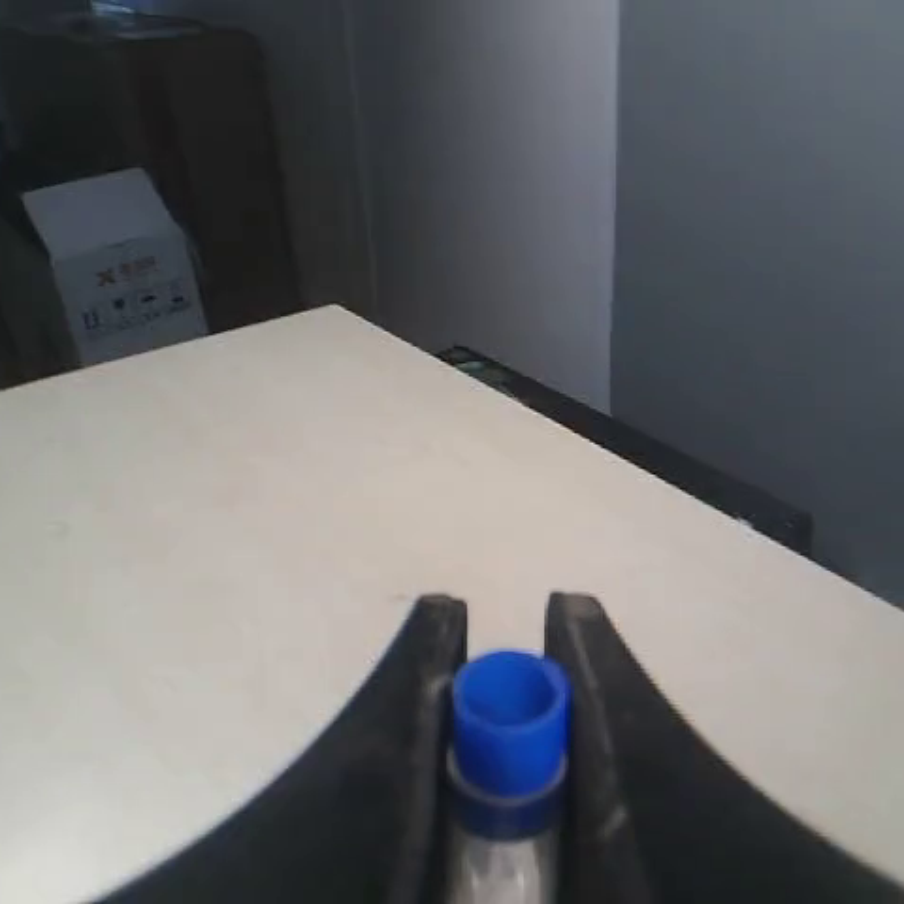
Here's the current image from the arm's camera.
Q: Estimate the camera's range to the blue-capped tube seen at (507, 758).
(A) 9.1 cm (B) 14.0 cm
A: A
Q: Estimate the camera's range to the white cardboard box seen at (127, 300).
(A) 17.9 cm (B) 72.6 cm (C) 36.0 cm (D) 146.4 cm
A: D
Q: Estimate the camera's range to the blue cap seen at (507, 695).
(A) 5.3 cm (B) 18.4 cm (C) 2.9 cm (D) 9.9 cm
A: D
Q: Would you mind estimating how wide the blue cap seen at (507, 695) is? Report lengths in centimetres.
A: 1.1 cm
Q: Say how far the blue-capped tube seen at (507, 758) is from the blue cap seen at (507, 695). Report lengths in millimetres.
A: 9 mm
